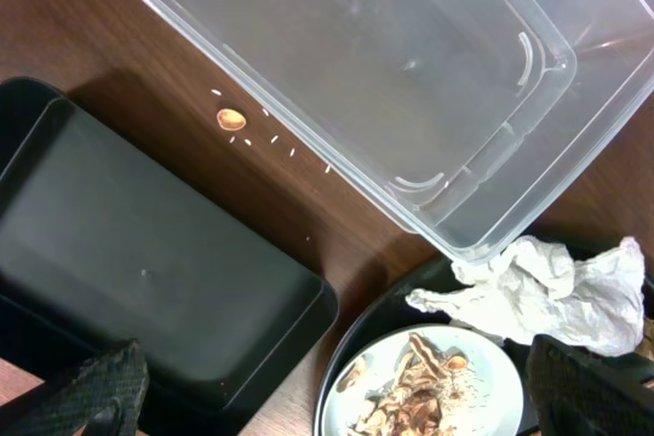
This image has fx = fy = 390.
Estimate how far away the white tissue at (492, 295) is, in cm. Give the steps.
True span ≈ 20.5 cm
Edge pixels: (411, 294), (642, 297)
Apparent span = √((642 - 411)² + (297 - 294)²) = 231 px
Depth = focal length × true span / apparent span = 390 × 20.5 / 231 = 34.6 cm
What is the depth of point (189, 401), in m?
0.348
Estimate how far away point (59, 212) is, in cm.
29.8
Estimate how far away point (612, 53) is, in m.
0.254
